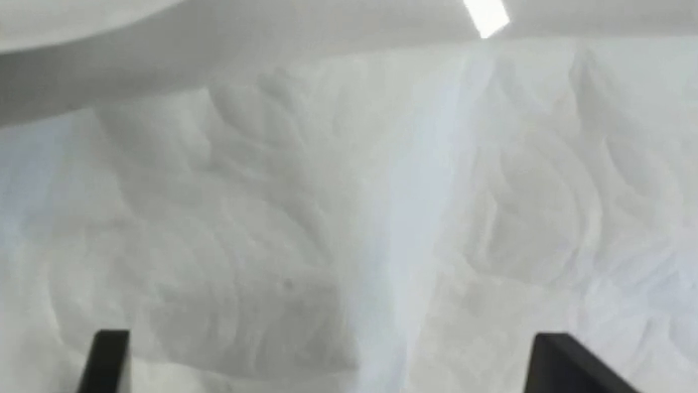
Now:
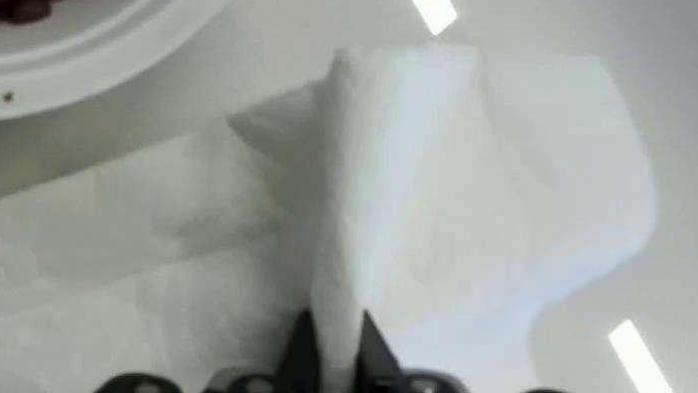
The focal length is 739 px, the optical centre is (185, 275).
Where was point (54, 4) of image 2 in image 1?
out of view
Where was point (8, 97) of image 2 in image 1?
out of view
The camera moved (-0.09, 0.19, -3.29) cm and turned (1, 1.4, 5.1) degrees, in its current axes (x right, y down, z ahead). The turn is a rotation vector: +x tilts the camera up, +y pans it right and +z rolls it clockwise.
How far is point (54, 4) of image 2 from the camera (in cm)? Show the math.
In image 1: out of view, so can't triangulate
Depth by eye ~ 18.6 cm
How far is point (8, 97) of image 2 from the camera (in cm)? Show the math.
In image 1: out of view, so can't triangulate
Depth by eye ~ 14.6 cm
